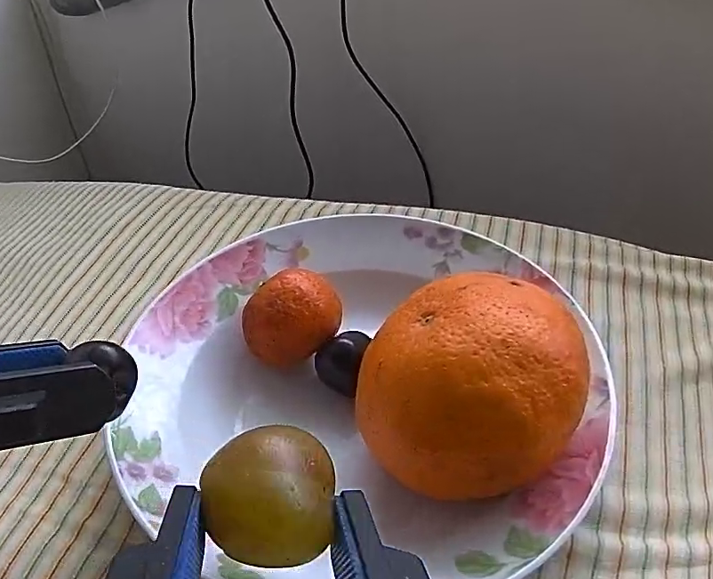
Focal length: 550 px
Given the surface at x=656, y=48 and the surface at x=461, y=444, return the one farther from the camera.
surface at x=656, y=48

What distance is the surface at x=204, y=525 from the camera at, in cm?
10.5

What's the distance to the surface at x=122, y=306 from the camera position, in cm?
26.2

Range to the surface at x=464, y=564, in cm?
13.3

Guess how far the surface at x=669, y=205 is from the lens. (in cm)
40.9

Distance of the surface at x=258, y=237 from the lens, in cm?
24.1

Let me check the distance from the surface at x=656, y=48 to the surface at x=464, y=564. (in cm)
38.5

